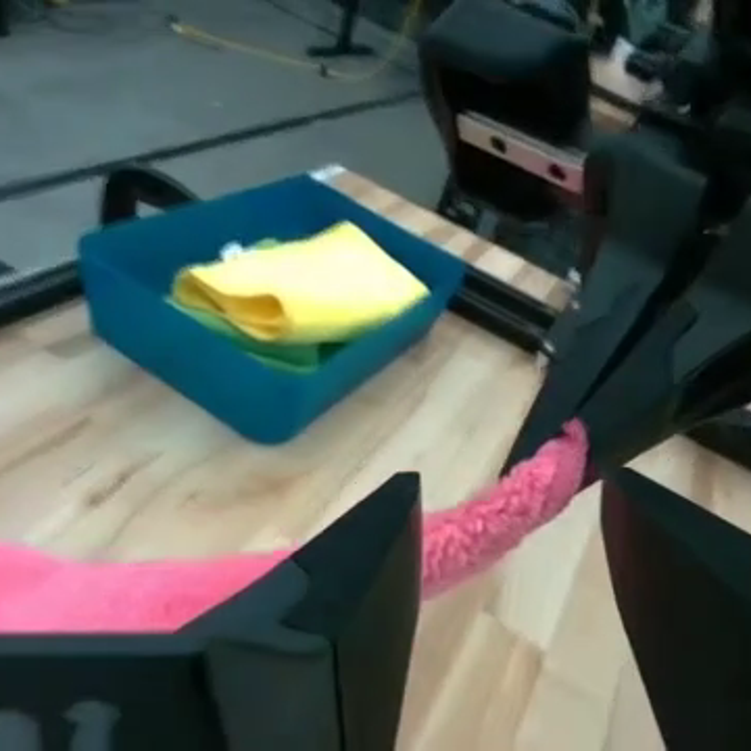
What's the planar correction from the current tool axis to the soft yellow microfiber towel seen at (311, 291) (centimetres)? Move the gripper 10.3 cm to the left and 4.3 cm down.
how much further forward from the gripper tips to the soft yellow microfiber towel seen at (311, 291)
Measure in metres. Around 0.356 m forward.
